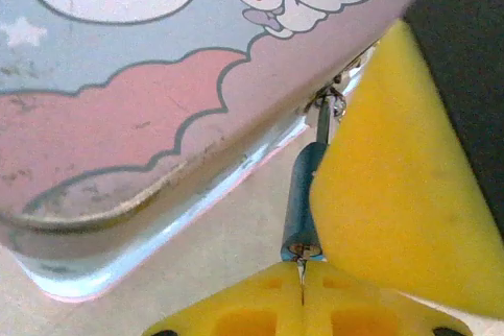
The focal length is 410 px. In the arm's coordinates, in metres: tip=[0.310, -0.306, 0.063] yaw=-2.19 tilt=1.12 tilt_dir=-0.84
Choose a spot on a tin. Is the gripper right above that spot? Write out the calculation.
Tin: at (128, 67)
Going straight down, the gripper lands at: (303, 285)
Gap right in the image ≈ -0.046 m
Gap up in the image ≈ 0.023 m
Image right, in the arm's axes = (cos(yaw), sin(yaw)) = (cos(-2.19), sin(-2.19)) = (-0.580, -0.814)
Image up, in the arm's axes = (-sin(yaw), cos(yaw)) = (0.814, -0.580)
Move = gap right · image right + gap up · image up = -0.046 · (-0.580, -0.814) + 0.023 · (0.814, -0.580) = (0.045, 0.024) m
Target = tip + move = (0.310, -0.306) + (0.045, 0.024) = (0.355, -0.282) m
Distance to move = √(0.045² + 0.024²) = 0.051 m
Lined up (within 0.02 m)? 0.051 ≥ 0.02, so no
